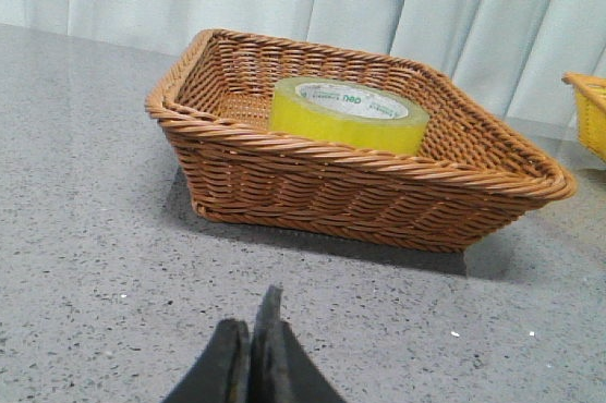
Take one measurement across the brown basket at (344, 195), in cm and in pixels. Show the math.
True size ≈ 23.4 cm
Edge pixels: (150, 115), (570, 174)
Apparent size = √((570 − 150)² + (174 − 115)²) = 424 px
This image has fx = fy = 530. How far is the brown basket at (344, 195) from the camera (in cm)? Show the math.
Depth = focal length × true size / apparent size = 530 × 23.4 / 424 = 29.2 cm
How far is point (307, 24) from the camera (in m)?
0.715
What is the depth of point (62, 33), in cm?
72.2
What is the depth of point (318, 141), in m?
0.272
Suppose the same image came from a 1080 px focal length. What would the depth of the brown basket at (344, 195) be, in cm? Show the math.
Depth = focal length × true size / apparent size = 1080 × 23.4 / 424 = 59.6 cm
